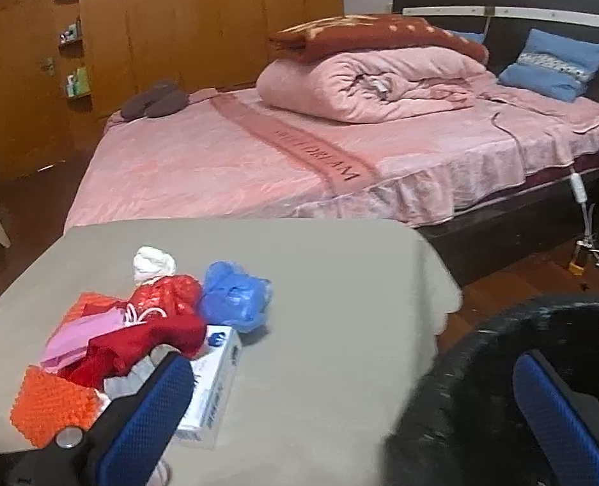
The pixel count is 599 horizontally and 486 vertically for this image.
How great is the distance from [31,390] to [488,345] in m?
0.39

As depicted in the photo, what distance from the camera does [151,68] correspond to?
2794 mm

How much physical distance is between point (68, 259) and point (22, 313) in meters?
0.12

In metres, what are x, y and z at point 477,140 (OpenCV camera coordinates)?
(0.492, -0.294, 0.995)

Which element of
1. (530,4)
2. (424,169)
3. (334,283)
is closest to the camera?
(334,283)

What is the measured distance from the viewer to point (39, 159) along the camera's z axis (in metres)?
3.10

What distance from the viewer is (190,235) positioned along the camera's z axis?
20.77 inches

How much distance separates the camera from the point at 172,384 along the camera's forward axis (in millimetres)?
100

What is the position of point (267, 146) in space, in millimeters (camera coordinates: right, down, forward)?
(-89, -258, 1032)

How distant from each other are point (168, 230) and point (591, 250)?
4.445ft

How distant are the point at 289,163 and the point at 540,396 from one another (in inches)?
34.28

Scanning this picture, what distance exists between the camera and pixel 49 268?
499 millimetres

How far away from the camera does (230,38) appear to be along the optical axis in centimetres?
292.5

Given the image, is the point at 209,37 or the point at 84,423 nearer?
the point at 84,423

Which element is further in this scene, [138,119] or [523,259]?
[138,119]

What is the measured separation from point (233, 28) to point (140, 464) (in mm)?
3399

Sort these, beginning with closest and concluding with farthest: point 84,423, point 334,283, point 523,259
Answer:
1. point 84,423
2. point 334,283
3. point 523,259

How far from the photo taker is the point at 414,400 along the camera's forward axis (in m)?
0.24

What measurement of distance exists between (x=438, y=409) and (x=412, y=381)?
66 mm

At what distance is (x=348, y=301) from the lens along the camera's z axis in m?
0.38

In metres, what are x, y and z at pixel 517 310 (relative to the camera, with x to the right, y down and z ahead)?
(0.181, 0.057, 0.289)

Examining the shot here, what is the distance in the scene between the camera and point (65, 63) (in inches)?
104.27

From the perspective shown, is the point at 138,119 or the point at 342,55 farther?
the point at 138,119
